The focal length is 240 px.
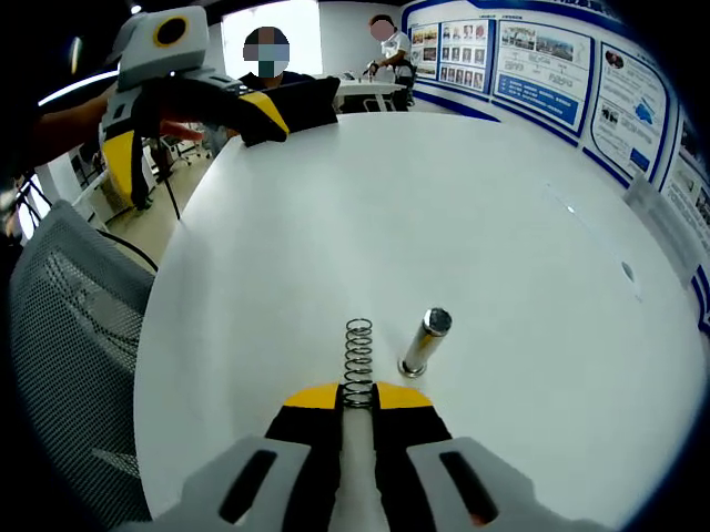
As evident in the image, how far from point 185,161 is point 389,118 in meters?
3.978

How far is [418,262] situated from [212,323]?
0.166 m

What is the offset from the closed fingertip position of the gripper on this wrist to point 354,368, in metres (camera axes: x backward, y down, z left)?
(-0.003, -0.007, 0.007)

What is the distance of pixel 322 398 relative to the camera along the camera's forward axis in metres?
0.090

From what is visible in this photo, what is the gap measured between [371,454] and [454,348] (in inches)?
3.20

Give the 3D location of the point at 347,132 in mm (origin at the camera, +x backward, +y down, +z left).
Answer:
(-414, -289, 23)

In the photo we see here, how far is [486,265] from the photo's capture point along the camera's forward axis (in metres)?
0.178

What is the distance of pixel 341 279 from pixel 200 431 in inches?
5.84

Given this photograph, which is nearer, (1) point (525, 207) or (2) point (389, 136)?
(1) point (525, 207)

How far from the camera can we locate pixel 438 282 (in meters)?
0.168

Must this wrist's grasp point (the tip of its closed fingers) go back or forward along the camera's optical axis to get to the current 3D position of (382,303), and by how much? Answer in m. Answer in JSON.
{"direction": "forward", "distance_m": 0.032}

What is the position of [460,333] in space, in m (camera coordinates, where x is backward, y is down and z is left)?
(-0.141, 0.039, -0.067)

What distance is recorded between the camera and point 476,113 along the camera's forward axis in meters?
2.147

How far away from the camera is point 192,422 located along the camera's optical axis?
98 mm

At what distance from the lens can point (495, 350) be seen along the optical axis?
0.427 ft

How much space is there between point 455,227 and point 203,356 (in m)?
0.239

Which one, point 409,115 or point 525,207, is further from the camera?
point 409,115

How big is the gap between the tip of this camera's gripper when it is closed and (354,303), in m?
0.054

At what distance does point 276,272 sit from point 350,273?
5.8 cm

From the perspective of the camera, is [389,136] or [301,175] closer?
[301,175]

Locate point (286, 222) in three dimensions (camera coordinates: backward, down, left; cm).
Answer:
(-21.9, -5.1, 7.1)

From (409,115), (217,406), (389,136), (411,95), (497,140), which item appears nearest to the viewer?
(217,406)

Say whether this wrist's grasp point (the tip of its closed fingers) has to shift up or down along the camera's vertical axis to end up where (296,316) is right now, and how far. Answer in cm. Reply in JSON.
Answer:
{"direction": "up", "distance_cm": 3.3}

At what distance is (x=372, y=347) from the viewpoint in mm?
137

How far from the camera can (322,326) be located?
0.484ft

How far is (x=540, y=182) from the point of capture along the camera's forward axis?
30.3cm

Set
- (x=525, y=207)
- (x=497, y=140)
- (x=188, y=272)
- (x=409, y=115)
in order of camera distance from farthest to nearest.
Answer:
(x=409, y=115) > (x=497, y=140) > (x=525, y=207) > (x=188, y=272)
